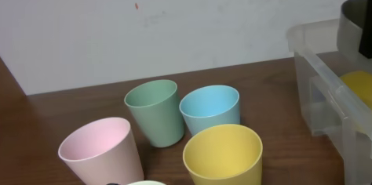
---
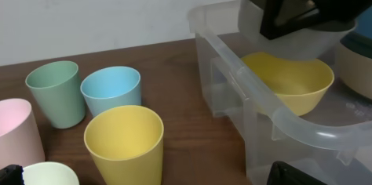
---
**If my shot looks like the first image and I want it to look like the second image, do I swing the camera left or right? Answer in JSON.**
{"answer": "right"}

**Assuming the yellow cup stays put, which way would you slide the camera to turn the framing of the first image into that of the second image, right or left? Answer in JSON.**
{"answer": "right"}

